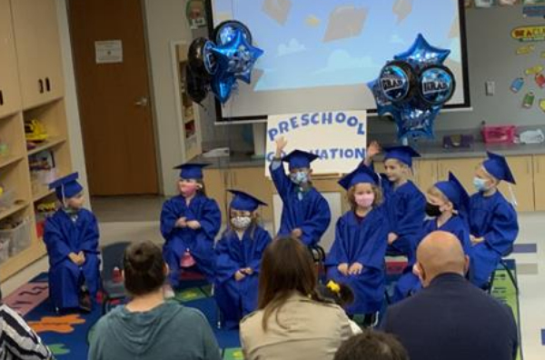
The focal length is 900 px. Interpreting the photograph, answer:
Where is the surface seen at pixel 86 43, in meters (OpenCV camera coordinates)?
(-2.18, -1.60, 10.61)

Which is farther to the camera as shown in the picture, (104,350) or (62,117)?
(62,117)

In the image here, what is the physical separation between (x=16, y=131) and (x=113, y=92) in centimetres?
288

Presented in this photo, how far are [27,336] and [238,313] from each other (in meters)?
2.91

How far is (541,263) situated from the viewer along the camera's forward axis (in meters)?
7.12

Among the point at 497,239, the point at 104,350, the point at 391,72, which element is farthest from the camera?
the point at 391,72

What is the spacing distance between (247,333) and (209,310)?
335 cm

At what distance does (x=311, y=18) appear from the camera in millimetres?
8367

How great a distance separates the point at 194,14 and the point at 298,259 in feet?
20.6

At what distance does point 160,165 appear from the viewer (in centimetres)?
1074

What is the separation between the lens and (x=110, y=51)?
34.7 ft

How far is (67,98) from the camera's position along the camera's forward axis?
8898 mm

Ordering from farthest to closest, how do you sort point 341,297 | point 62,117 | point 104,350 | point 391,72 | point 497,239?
point 62,117, point 391,72, point 497,239, point 341,297, point 104,350

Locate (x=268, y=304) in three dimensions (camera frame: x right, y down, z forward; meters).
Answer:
(-0.01, 0.44, 3.21)

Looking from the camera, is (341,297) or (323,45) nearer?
(341,297)

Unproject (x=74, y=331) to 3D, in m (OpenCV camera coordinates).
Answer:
(-1.36, 1.04, 6.21)

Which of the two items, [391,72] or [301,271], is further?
[391,72]

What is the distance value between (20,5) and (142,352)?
18.5 feet

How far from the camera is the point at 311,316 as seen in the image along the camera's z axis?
3145mm

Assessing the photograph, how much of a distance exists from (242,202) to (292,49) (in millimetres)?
2680

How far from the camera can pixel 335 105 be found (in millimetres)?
8398

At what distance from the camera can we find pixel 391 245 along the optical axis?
6539mm

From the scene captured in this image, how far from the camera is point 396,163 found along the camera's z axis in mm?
6734
